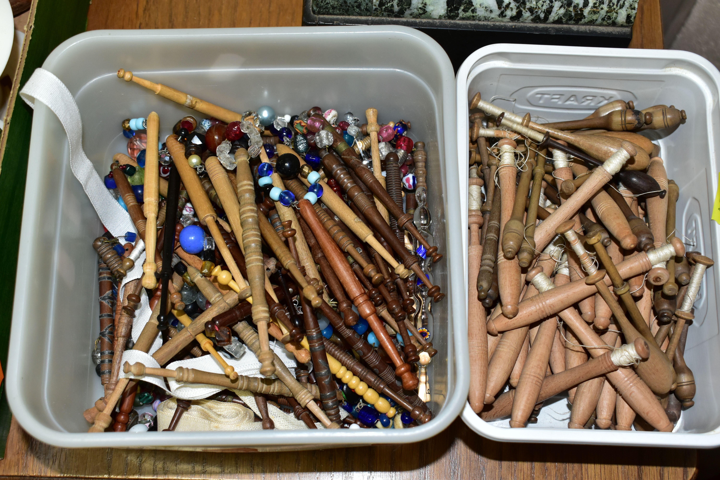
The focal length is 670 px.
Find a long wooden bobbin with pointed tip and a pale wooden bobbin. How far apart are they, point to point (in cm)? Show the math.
Long wooden bobbin with pointed tip: pixel (255, 258), depth ≈ 28.8 cm
Pale wooden bobbin: pixel (151, 201), depth ≈ 31.6 cm
Offset in the image plane ≈ 5.9 cm
Depth offset = 31.6 − 28.8 = 2.8 cm
Straight-line distance = √(offset in the image plane² + depth offset²) = √(5.9² + 2.8²) = 6.5 cm
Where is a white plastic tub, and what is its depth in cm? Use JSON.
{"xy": [237, 87], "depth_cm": 34.0}
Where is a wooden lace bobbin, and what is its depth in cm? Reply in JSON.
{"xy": [476, 311], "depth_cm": 29.9}
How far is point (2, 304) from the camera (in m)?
0.311
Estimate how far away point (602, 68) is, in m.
0.327
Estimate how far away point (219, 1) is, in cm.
38.3
